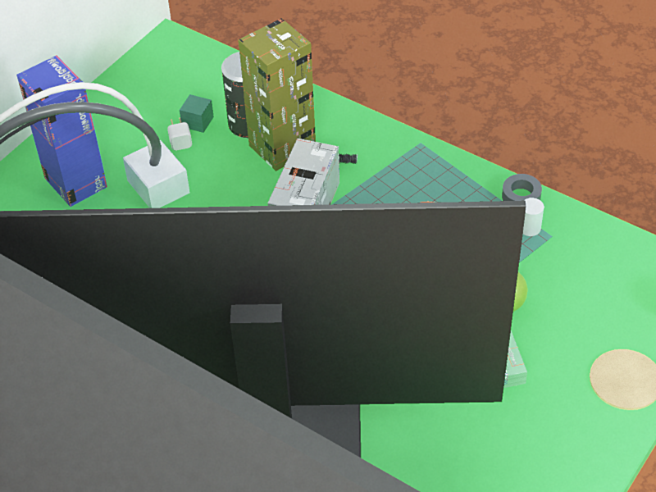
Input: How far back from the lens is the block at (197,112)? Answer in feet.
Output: 6.6
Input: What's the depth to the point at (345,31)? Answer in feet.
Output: 11.8
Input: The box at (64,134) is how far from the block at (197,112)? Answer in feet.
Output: 0.8
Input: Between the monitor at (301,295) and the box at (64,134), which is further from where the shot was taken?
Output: box
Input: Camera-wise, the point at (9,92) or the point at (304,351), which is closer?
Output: point at (304,351)
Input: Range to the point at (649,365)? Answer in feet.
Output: 5.6
